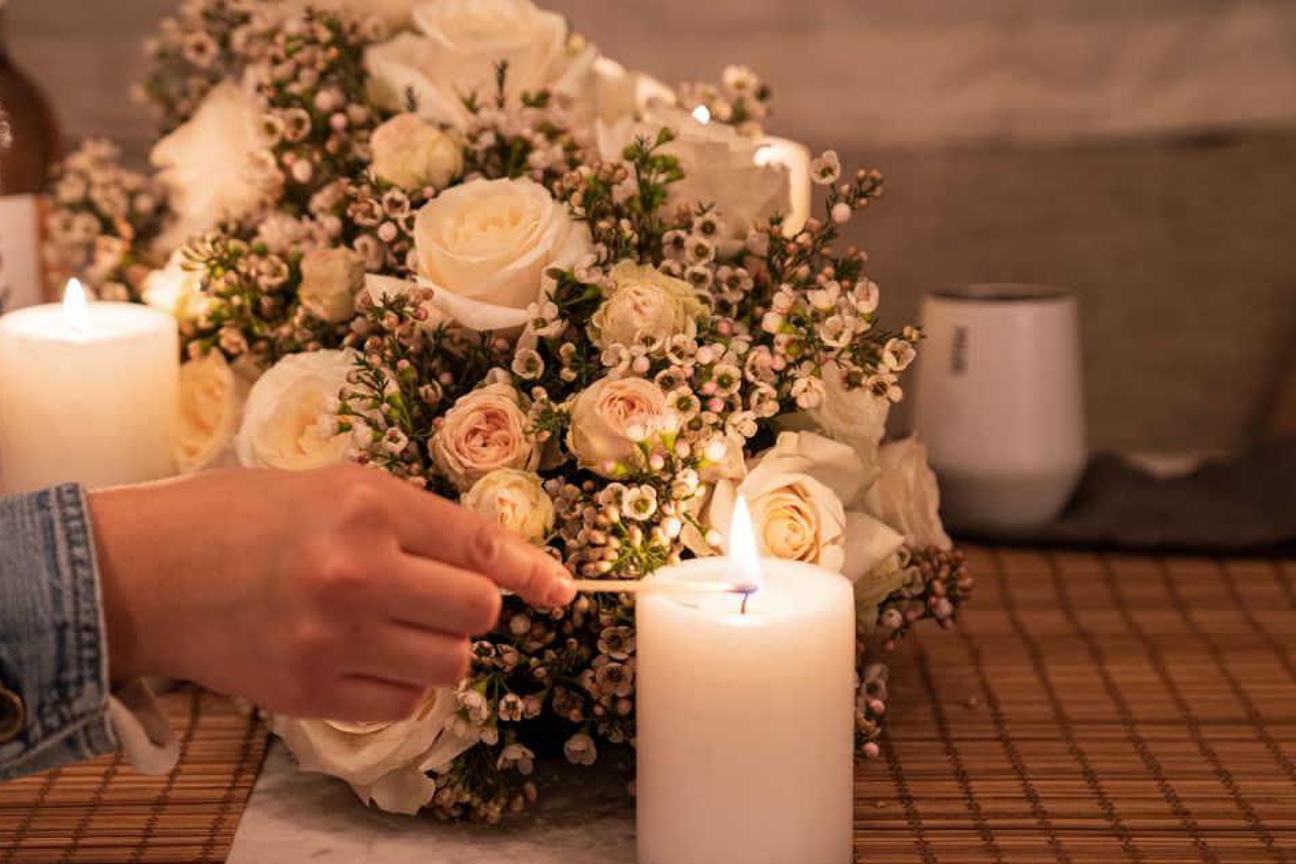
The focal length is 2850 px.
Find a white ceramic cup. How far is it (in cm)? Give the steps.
Position in the image: (1001, 402)
Edges: (998, 283), (1004, 529)
Size in the image = √((1004 - 998)² + (529 - 283)²) = 246 px
Physical size ≈ 12.0 cm
Distance = focal length × physical size / size in the image = 2850 × 12.0 / 246 = 139.0 cm
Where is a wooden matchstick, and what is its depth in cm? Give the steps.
Position in the image: (658, 587)
Edges: (573, 585), (753, 588)
Size in the image = √((753 - 573)² + (588 - 585)²) = 180 px
Physical size ≈ 6.3 cm
Distance = focal length × physical size / size in the image = 2850 × 6.3 / 180 = 99.8 cm
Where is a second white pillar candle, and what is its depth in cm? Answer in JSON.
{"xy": [84, 395], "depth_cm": 116.2}
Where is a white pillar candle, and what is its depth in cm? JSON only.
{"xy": [744, 736], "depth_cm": 97.8}
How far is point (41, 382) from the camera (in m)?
1.163
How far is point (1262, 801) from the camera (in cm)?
107.2
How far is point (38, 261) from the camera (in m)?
1.362
